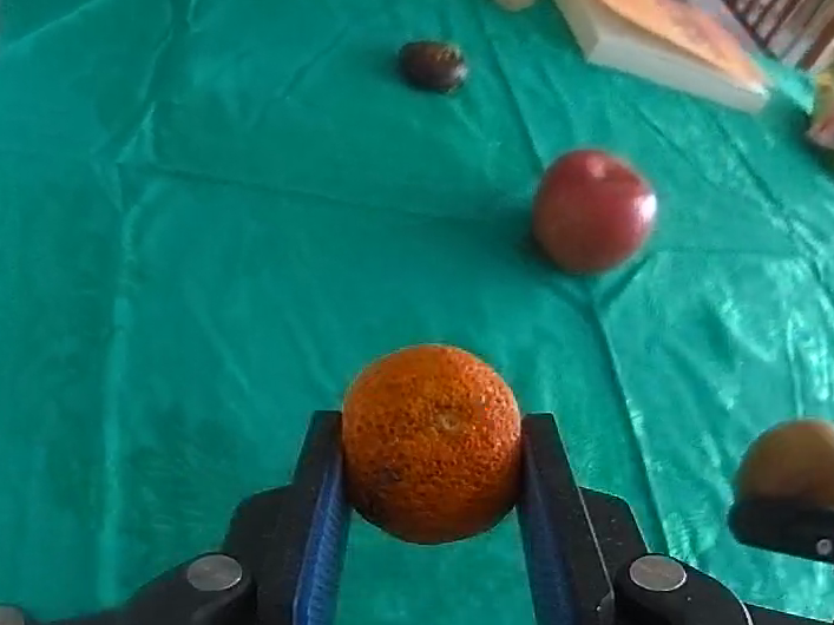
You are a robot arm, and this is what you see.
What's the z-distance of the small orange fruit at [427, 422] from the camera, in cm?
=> 10.9
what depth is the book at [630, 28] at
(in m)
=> 0.590
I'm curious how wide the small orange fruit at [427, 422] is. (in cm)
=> 2.8
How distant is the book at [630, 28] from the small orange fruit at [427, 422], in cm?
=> 55.4
